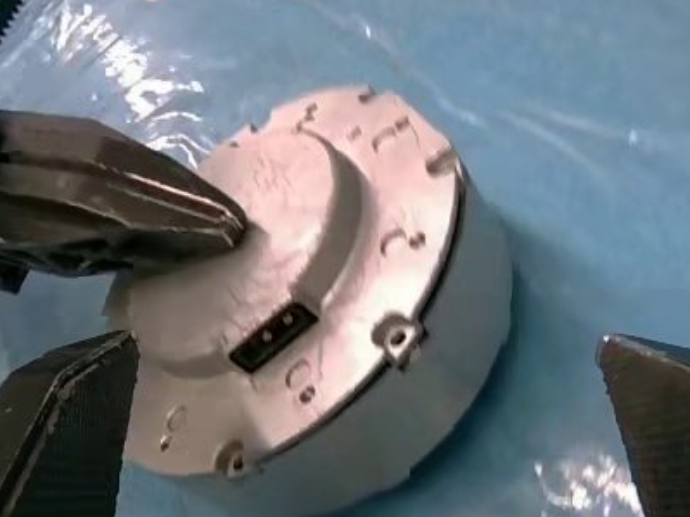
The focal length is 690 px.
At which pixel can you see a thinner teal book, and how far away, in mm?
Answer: No thinner teal book visible.
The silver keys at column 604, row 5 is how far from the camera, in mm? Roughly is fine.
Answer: Not in frame.
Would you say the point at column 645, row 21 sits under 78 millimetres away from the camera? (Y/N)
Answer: N.
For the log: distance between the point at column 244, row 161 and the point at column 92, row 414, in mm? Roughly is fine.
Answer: Approx. 79 millimetres.
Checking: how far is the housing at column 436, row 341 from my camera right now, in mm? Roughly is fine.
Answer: Approx. 118 millimetres.
